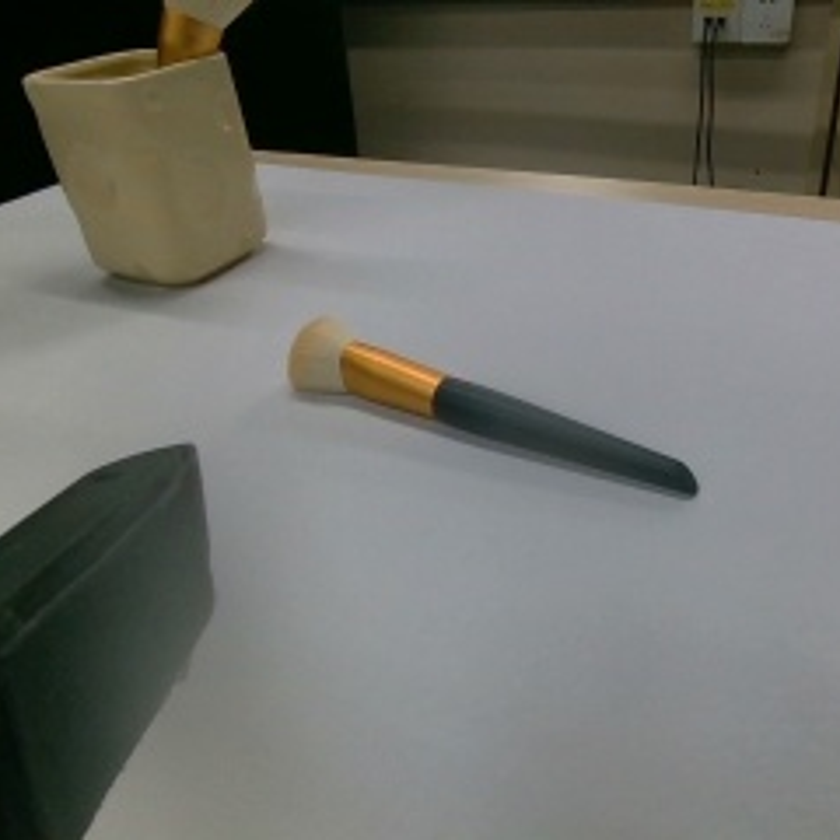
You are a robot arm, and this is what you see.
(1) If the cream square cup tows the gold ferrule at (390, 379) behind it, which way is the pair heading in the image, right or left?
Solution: Left
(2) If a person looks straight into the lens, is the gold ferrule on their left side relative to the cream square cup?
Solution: Yes
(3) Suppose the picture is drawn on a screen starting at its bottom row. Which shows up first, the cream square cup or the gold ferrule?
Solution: The gold ferrule
